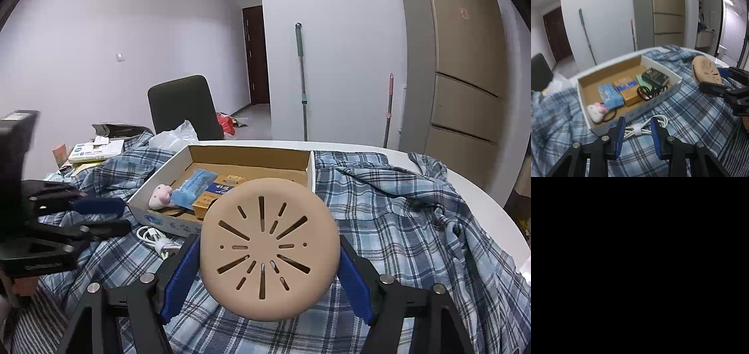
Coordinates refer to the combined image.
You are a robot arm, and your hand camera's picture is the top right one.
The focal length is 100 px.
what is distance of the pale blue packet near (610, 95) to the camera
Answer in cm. 21.1 cm
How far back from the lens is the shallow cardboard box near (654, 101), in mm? 204 mm
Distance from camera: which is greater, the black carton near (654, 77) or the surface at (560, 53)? the surface at (560, 53)
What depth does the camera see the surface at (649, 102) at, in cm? 19.5 cm
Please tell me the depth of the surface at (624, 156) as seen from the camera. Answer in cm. 14.6 cm
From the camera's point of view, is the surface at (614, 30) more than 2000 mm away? no
